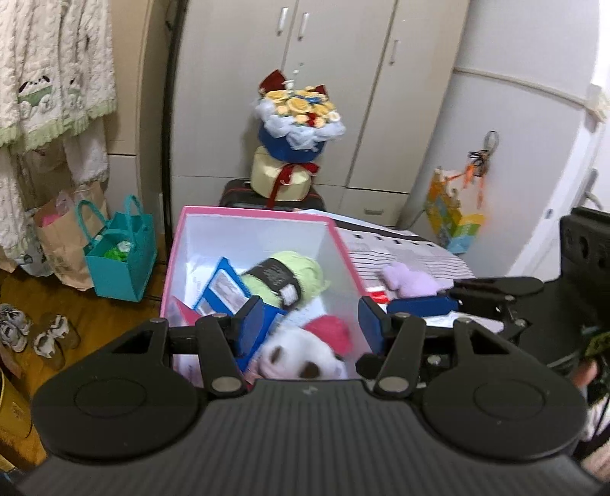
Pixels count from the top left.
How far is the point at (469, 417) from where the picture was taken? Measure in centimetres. 4.3 cm
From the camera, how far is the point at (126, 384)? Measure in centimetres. 5.1 cm
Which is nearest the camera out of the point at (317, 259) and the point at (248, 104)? the point at (317, 259)
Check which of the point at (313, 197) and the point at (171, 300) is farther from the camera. the point at (313, 197)
